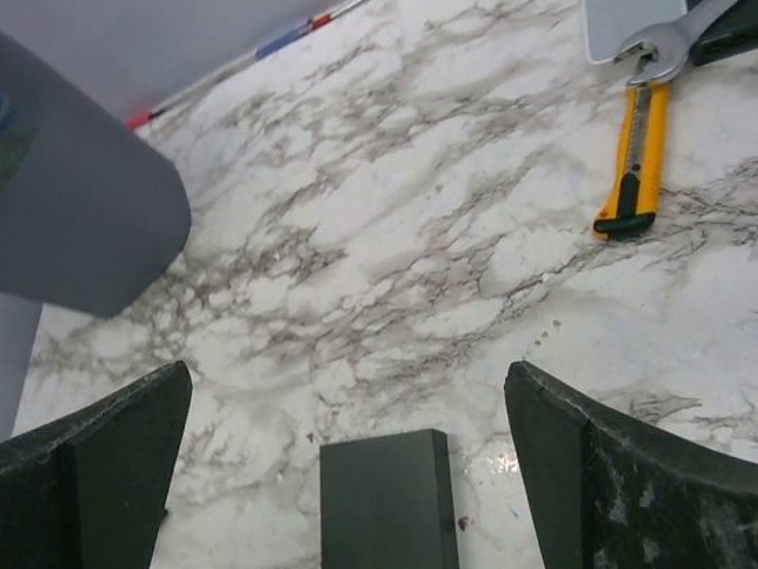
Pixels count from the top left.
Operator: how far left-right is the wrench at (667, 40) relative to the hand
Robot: 21.9 cm right
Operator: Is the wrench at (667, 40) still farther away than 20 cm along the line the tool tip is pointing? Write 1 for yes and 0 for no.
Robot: 1
